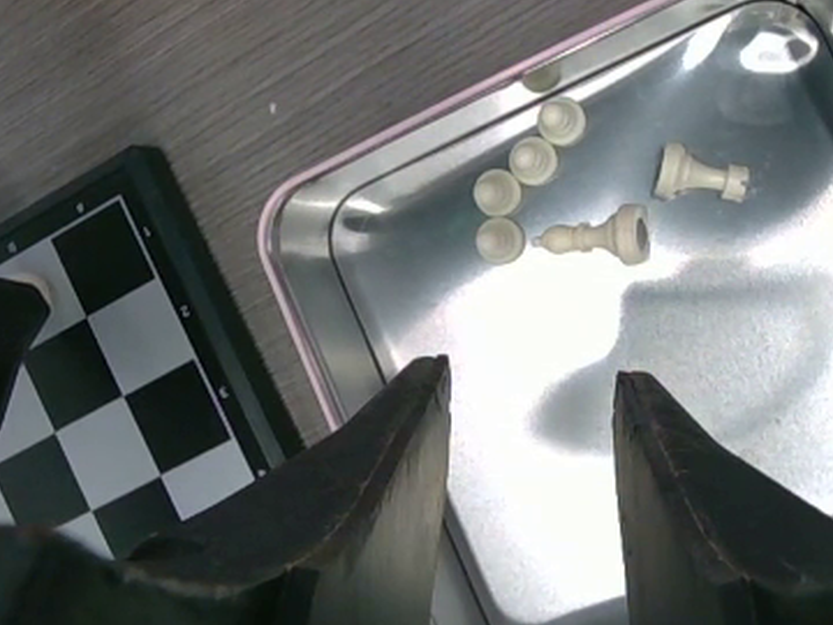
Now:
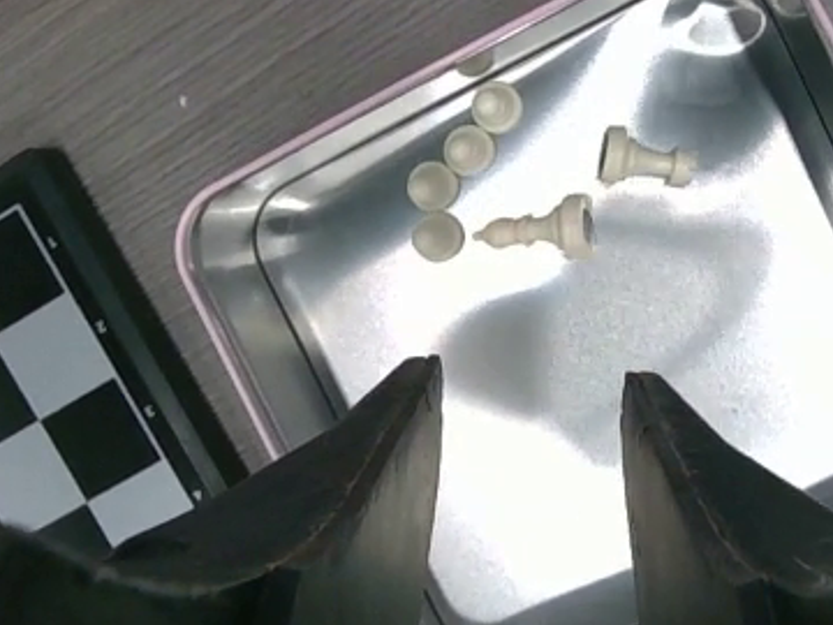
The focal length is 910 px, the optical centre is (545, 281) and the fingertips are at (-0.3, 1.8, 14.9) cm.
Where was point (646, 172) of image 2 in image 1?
[700, 185]
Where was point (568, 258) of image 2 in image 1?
[622, 264]
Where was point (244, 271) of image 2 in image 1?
[318, 264]
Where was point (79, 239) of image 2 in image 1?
[171, 230]
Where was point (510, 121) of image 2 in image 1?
[573, 134]
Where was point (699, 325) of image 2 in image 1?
[746, 335]
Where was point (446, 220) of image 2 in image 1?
[508, 225]
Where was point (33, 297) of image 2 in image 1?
[126, 281]
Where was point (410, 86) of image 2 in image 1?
[477, 95]
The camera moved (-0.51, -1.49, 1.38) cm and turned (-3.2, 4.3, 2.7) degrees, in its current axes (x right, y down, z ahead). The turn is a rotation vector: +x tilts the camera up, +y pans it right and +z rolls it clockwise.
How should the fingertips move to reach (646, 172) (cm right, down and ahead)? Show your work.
In image 1: (700, 185)
Lens distortion: small
With the camera's turn undone = (700, 185) rotated by (3.2, -4.3, -2.7) degrees = (626, 129)
Disparity in y = 129 − 172 = -43 px
Pixels from centre = 129 − 281 = -152 px
Depth = (focal length × move down − pixels from centre × move ahead) ÷ disparity = (910 × (-1.49) − (-152) × 1.38) ÷ (-43) = (-1355.9 − (-209.76)) ÷ (-43) = -1146.14 ÷ (-43) = 26.7 cm
Right of the camera = (x − centre x) × depth ÷ focal length = (646 − 545) × 26.7 ÷ 910 = 3.0 cm
Down from the camera = (y − centre y) × depth ÷ focal length = (172 − 281) × 26.7 ÷ 910 = -3.2 cm
From the fingertips = (right, down, depth) − fingertips = (3.0, -3.2, 26.7) − (-0.3, 1.8, 14.9) = (3.3, -5.0, 11.8) cm
Between the fingers? no
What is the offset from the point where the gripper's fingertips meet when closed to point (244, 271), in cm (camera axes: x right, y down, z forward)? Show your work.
In image 1: (318, 264)
Lens distortion: small
With the camera's turn undone = (318, 264) rotated by (3.2, -4.3, -2.7) degrees = (242, 225)
Disparity in y = 225 − 271 = -46 px
Pixels from centre = 225 − 281 = -56 px
Depth = (focal length × move down − pixels from centre × move ahead) ÷ disparity = (910 × (-1.49) − (-56) × 1.38) ÷ (-46) = (-1355.9 − (-77.28)) ÷ (-46) = -1278.62 ÷ (-46) = 27.8 cm
Right of the camera = (x − centre x) × depth ÷ focal length = (244 − 545) × 27.8 ÷ 910 = -9.2 cm
Down from the camera = (y − centre y) × depth ÷ focal length = (271 − 281) × 27.8 ÷ 910 = -0.3 cm
From the fingertips = (right, down, depth) − fingertips = (-9.2, -0.3, 27.8) − (-0.3, 1.8, 14.9) = (-8.9, -2.1, 12.9) cm
Between the fingers? no
